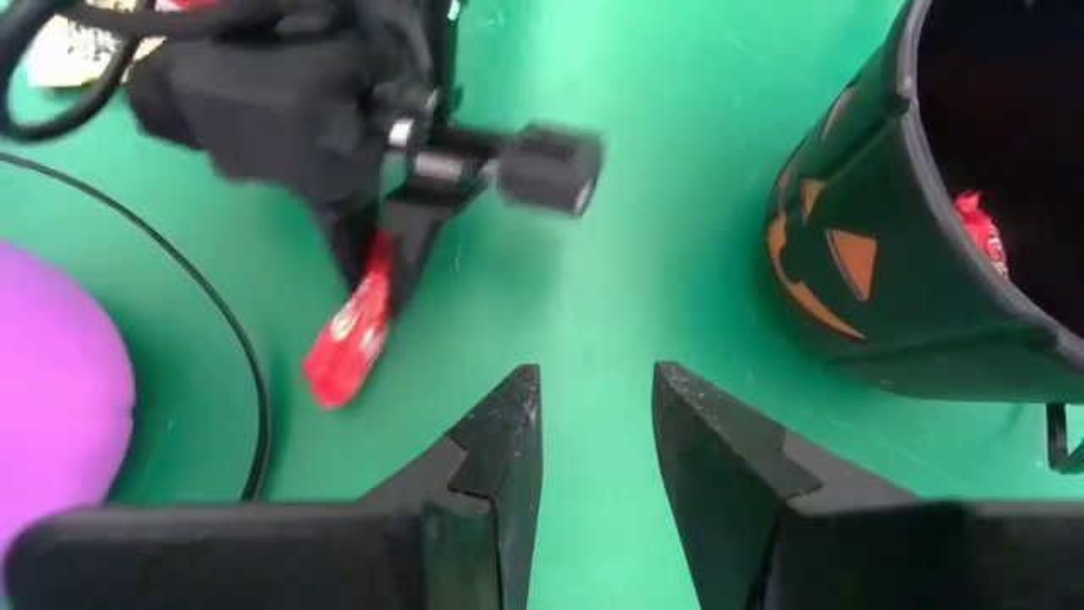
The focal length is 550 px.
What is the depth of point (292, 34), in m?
0.17
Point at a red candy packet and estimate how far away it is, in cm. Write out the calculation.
Position in the image: (344, 354)
Edge pixels: (317, 401), (390, 270)
Apparent size = √((390 - 317)² + (401 - 270)²) = 150 px
Real size ≈ 6.8 cm
Distance = focal length · real size / apparent size = 550 · 6.8 / 150 = 24.9 cm
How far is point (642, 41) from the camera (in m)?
0.33
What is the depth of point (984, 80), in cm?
25.5
